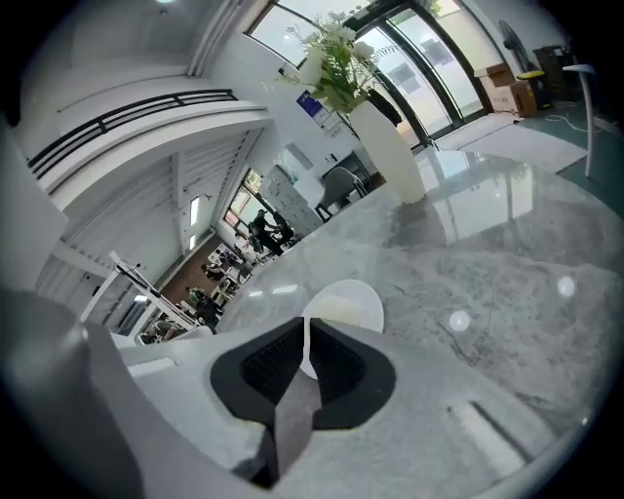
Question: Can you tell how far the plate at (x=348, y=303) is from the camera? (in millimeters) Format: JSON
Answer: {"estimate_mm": 220}

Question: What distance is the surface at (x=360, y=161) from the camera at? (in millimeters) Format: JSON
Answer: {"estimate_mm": 2441}

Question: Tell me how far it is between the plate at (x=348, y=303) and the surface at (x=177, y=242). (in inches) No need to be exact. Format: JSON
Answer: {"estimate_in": 216}

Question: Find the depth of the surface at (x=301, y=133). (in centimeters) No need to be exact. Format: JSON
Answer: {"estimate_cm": 248}

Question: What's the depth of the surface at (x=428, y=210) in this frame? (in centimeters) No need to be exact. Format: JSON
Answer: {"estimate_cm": 23}

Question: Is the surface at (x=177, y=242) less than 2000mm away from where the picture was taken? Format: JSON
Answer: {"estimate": false}

